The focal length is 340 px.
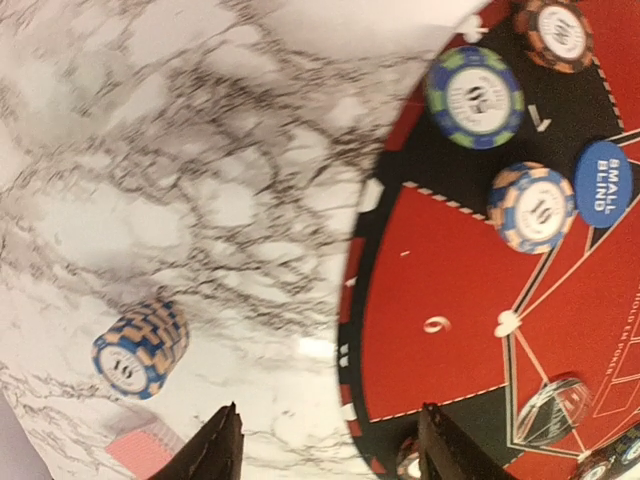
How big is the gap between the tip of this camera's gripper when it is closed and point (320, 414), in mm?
110

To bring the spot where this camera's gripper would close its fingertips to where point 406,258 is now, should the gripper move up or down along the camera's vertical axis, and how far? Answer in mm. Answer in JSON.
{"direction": "up", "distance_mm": 48}

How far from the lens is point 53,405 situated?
0.208 m

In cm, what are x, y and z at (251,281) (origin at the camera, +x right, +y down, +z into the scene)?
(-3.8, 1.7, 16.6)

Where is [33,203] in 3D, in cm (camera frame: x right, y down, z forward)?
(-18.5, -2.7, 15.7)

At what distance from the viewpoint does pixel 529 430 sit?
0.186 meters

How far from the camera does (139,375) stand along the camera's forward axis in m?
0.138

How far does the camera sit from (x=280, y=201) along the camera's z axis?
15.4cm

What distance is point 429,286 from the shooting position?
162 millimetres

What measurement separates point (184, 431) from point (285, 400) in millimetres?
87

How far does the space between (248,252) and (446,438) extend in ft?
0.401

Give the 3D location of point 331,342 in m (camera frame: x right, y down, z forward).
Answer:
(0.003, 0.051, 0.175)

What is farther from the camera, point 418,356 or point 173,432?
point 173,432

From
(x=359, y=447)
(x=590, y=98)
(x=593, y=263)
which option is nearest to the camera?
(x=590, y=98)

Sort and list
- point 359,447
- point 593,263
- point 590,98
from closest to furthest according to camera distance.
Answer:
point 590,98
point 593,263
point 359,447

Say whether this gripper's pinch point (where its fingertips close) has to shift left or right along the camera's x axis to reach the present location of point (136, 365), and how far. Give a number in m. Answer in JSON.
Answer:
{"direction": "left", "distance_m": 0.091}

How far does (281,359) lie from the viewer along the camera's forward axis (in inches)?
7.05

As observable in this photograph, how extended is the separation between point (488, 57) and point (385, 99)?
0.050 meters

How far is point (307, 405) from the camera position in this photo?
0.189 meters

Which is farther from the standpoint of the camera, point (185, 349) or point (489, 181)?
point (185, 349)

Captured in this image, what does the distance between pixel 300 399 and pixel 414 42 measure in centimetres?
20.0

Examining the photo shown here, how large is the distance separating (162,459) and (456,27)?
1.042 ft

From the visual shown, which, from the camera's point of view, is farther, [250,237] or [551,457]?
[551,457]

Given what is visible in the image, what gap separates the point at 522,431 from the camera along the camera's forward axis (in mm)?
190

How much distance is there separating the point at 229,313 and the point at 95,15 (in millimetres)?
185

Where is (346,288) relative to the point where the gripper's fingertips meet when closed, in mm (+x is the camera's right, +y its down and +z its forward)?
(9, -33, 70)

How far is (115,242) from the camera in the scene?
0.162 meters
